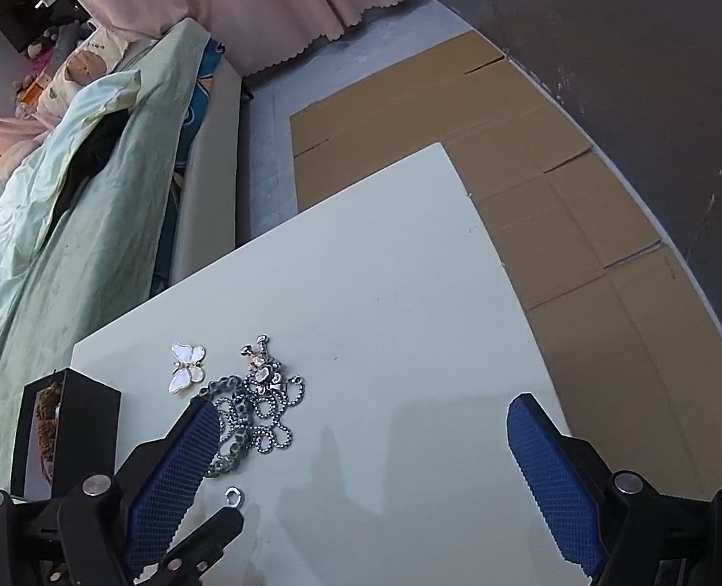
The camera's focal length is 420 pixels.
Query: Point (155, 21) closer than 200 centimeters to the lens? Reply YES or NO.
Result: YES
Query: Can you see whether point (469, 11) or point (659, 460) is farther from the camera?
Result: point (469, 11)
Query: which one is more distant point (287, 214) or point (350, 544)
Result: point (287, 214)
